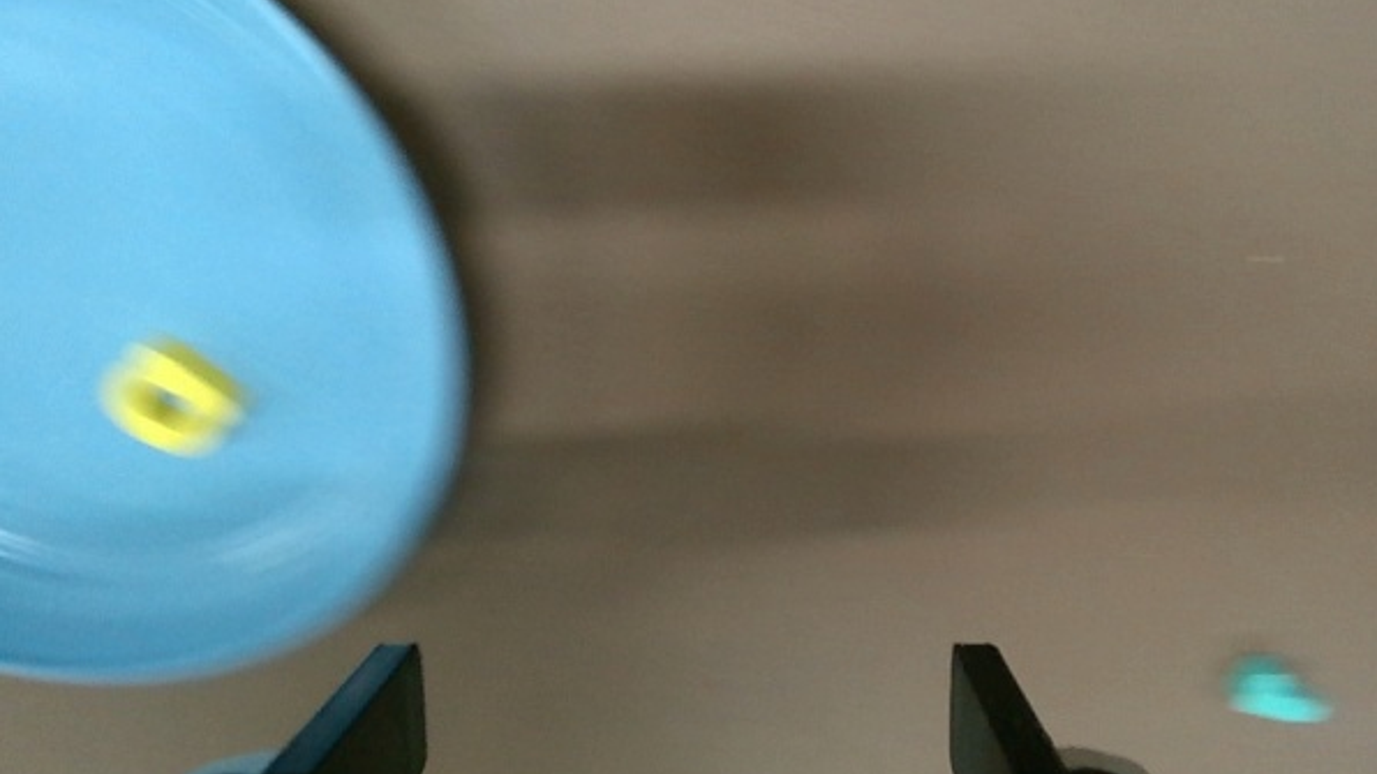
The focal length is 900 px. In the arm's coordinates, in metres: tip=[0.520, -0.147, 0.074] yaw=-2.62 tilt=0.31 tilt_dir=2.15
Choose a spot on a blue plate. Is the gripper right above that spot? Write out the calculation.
Blue plate: at (211, 176)
Going straight down, the gripper lands at: (701, 437)
Offset right in the picture ≈ -0.110 m
Offset up in the picture ≈ 0.075 m
Picture right, in the arm's axes = (cos(yaw), sin(yaw)) = (cos(-2.62), sin(-2.62)) = (-0.867, -0.498)
Picture up, in the arm's axes = (-sin(yaw), cos(yaw)) = (0.498, -0.867)
Move = offset right * picture right + offset up * picture up = -0.110 * (-0.867, -0.498) + 0.075 * (0.498, -0.867) = (0.133, -0.010) m
New position = tip + move = (0.520, -0.147) + (0.133, -0.010) = (0.653, -0.157) m
Distance to move = sqrt(0.133^2 + (-0.010)^2) = 0.133 m
Lined up (within 0.02 m)? 0.133 >= 0.02, so no
